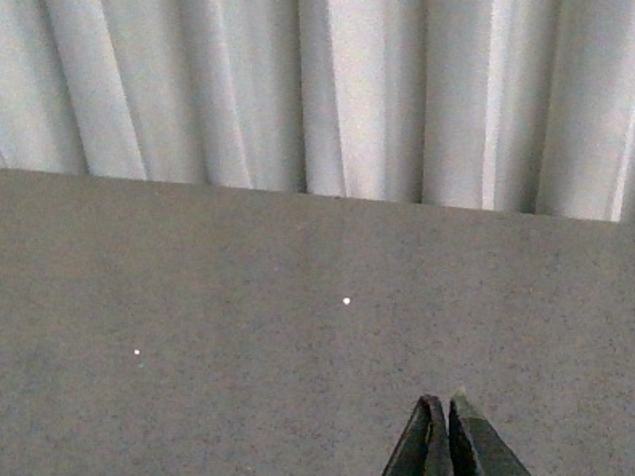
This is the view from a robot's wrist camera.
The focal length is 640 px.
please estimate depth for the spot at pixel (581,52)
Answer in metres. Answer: The camera is 0.607 metres from the spot at pixel (581,52).
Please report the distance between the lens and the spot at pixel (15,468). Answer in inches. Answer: Roughly 16.2 inches from the viewpoint.
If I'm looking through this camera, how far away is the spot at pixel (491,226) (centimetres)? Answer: The camera is 69.1 centimetres from the spot at pixel (491,226).
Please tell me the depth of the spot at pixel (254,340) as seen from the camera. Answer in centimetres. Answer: Looks like 51.9 centimetres.
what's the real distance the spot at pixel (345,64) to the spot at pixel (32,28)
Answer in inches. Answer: Around 13.8 inches.
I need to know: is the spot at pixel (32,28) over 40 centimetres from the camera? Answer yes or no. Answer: Yes.
